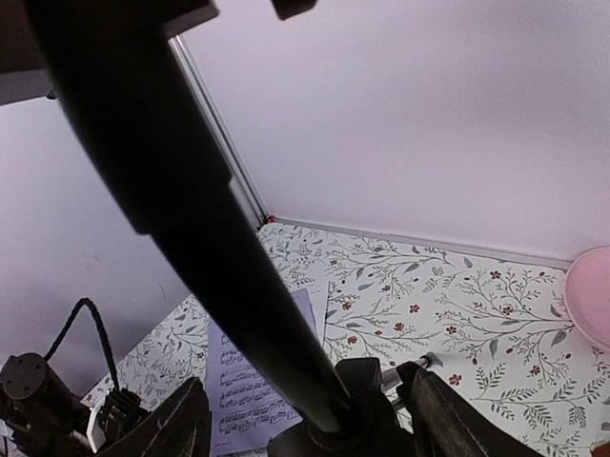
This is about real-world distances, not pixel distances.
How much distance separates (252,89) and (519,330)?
0.68 m

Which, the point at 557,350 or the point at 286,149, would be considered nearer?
the point at 557,350

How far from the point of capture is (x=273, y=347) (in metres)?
0.07

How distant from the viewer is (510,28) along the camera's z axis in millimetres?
300

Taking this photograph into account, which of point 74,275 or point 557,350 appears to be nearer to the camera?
point 557,350

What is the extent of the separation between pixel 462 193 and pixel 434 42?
25.1cm

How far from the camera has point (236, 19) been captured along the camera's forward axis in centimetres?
56.3

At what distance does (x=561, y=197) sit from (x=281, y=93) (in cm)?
54.6

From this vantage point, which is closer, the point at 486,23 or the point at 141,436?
the point at 141,436

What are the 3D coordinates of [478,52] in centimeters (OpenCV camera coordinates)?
(23.1, -23.3, 35.0)

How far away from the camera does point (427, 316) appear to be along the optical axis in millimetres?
456

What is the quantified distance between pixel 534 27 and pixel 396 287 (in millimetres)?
448

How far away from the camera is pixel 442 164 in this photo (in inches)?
19.52

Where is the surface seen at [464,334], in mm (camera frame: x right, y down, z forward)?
(223, 152, 403)

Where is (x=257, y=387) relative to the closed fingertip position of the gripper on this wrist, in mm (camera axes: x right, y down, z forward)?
(-77, 198, 367)

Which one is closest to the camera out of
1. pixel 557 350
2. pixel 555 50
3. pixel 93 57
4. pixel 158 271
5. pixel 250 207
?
pixel 93 57

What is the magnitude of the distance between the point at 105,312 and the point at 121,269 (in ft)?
0.38

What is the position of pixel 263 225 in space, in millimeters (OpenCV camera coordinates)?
(-126, -4, 957)

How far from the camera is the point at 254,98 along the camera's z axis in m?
0.68

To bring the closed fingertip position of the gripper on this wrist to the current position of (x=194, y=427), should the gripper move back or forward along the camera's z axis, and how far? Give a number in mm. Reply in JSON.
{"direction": "back", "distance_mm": 18}

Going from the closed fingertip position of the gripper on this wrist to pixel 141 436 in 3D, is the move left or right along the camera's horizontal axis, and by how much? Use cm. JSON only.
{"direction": "left", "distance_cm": 4.0}

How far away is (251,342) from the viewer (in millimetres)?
72

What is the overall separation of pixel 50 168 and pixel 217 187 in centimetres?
72.6

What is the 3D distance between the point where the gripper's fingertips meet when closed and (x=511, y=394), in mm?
357

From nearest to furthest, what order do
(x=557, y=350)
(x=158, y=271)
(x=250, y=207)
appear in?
(x=557, y=350), (x=158, y=271), (x=250, y=207)

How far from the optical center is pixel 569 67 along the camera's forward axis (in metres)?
0.28

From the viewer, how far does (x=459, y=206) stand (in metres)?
0.52
